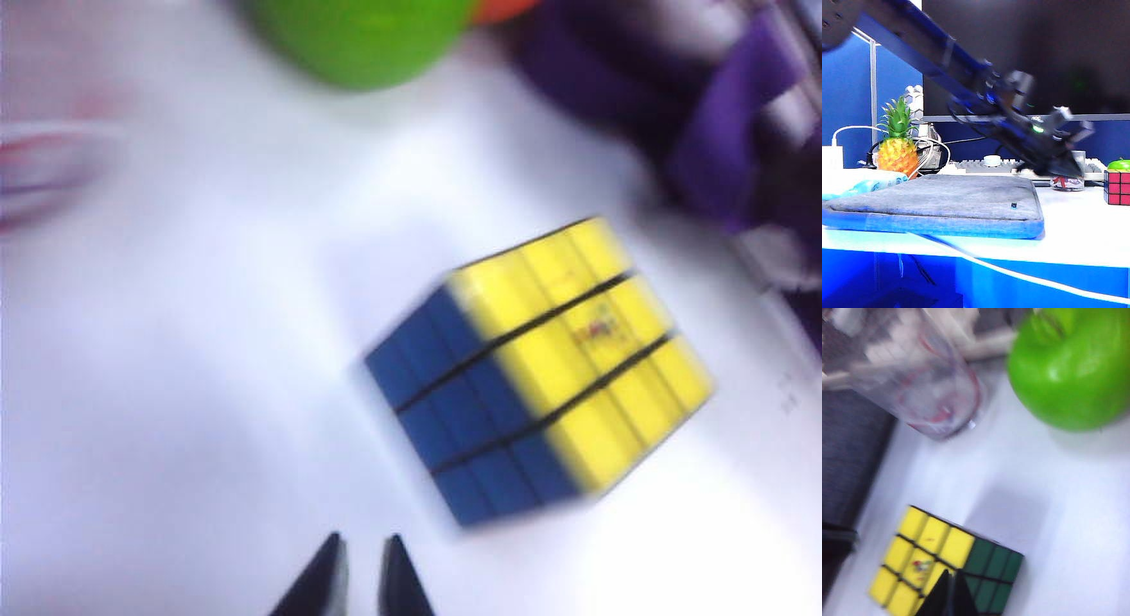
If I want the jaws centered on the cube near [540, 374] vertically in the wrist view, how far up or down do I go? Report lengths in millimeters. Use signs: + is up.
+7
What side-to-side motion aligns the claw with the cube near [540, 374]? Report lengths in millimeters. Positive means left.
-34
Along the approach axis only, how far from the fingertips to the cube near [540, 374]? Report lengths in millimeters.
38
